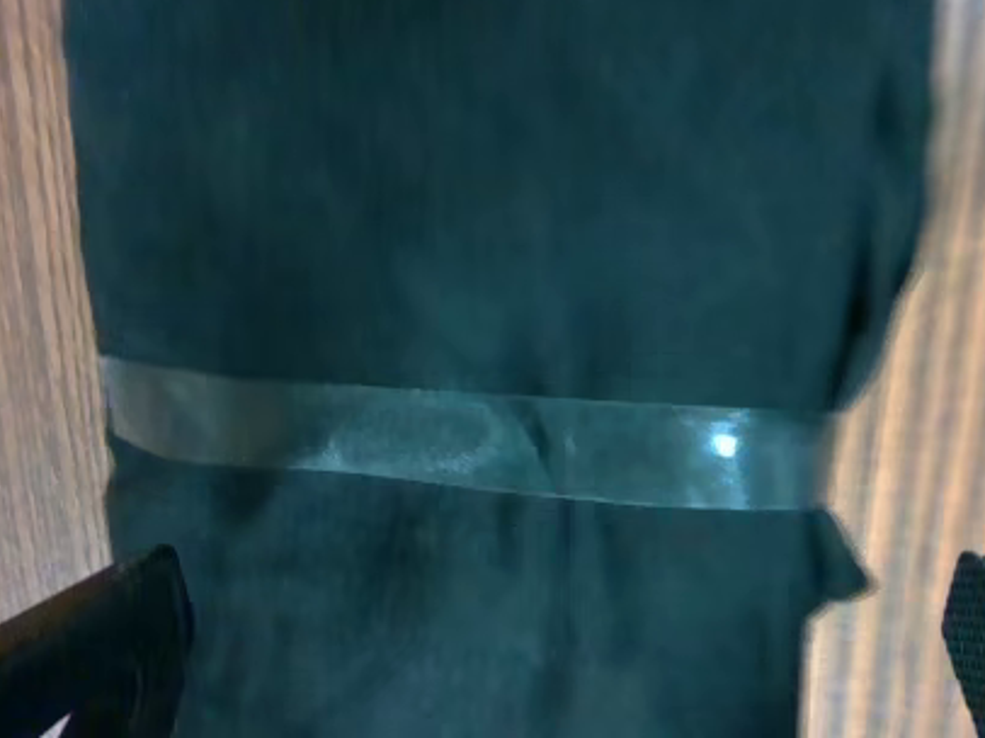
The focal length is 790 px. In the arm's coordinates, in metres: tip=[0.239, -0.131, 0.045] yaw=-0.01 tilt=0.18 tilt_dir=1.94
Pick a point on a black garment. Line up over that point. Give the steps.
Black garment: pixel (500, 115)
Going straight down, the gripper lands at: (608, 407)
Error right in the picture ≈ -0.019 m
Error up in the picture ≈ 0.054 m
Picture right, in the arm's axes = (cos(yaw), sin(yaw)) = (cos(-0.01), sin(-0.01)) = (1.000, -0.010)
Picture up, in the arm's axes = (-sin(yaw), cos(yaw)) = (0.010, 1.000)
Move = error right · picture right + error up · picture up = -0.019 · (1.000, -0.010) + 0.054 · (0.010, 1.000) = (-0.018, 0.054) m
New position = tip + move = (0.239, -0.131) + (-0.018, 0.054) = (0.221, -0.077) m
Distance to move = √((-0.018)² + 0.054²) = 0.057 m
Lined up before moving (within 0.02 m)? 0.057 ≥ 0.02, so no
